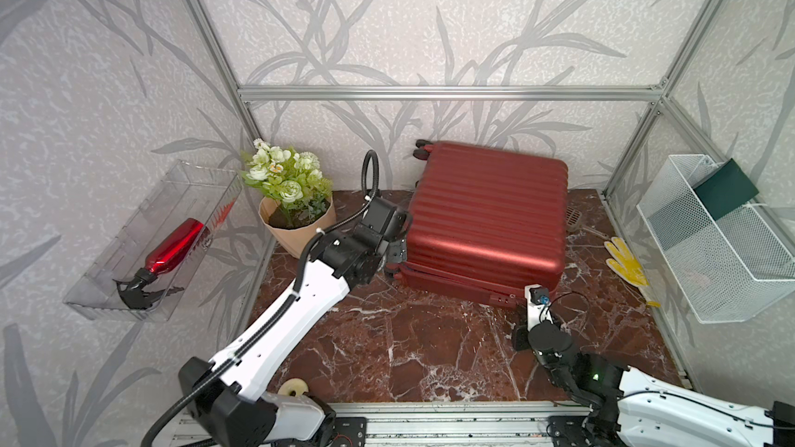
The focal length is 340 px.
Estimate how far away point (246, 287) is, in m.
1.042
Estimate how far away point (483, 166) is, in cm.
96.8
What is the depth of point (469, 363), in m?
0.855
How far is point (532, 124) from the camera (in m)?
1.073
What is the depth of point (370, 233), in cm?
54.9
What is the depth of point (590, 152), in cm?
115.2
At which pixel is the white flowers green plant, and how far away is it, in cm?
(303, 191), 86.9 cm
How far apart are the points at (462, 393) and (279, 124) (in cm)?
92.6
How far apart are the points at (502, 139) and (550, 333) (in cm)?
69.0
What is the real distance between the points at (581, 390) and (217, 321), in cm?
88.3
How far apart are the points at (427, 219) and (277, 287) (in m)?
0.506
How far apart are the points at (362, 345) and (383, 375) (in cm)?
9.3
